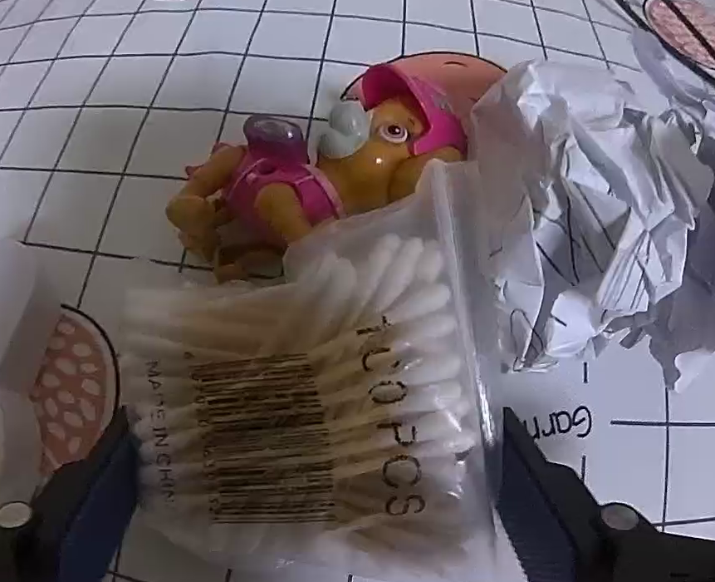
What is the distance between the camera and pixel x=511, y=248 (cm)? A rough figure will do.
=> Maybe 9 centimetres.
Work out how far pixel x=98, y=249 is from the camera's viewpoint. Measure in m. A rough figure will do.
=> Approximately 0.14 metres.
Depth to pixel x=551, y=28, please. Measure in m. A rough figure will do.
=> Maybe 0.19 metres.
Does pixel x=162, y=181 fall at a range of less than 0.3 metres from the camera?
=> Yes
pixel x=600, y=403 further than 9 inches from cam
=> No
